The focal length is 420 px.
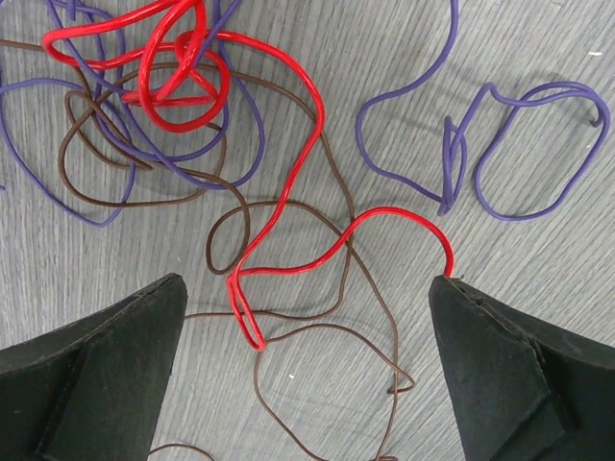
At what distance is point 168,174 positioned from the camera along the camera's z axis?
0.174 m

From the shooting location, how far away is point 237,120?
0.519 feet

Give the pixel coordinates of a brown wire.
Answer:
[210, 245]

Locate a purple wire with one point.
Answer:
(529, 215)

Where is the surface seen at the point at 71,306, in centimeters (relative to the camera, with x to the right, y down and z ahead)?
(-12.5, 4.1, 22.4)

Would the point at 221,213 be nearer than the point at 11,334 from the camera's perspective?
Yes

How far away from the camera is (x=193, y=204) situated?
0.181 metres

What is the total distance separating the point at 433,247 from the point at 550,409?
0.357 ft

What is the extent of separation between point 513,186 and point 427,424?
0.161 meters

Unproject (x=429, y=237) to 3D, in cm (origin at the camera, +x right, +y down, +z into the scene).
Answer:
(5.3, 0.3, 17.7)

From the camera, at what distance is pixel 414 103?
14.7 centimetres

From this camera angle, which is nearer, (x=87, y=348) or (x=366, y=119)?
(x=87, y=348)

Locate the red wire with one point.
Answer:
(392, 210)

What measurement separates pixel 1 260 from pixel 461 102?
0.742ft

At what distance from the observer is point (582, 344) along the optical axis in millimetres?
82

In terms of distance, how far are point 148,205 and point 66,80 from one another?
0.054 metres

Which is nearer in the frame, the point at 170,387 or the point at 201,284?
the point at 201,284

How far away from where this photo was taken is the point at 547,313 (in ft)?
0.633

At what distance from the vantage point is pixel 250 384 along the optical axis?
0.803 feet

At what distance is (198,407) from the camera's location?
0.263 metres
